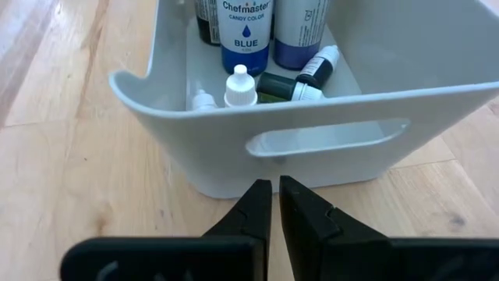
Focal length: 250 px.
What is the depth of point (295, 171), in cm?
11.4
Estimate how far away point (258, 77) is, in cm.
18.7
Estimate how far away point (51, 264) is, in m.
0.121
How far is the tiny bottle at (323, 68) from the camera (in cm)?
17.7
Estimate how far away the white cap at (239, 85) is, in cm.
12.5
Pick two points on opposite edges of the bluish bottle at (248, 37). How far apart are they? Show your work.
Physical size ≈ 3.3 cm
Edge pixels: (220, 37), (269, 37)
Size in the image = 269 − 220 = 49 px
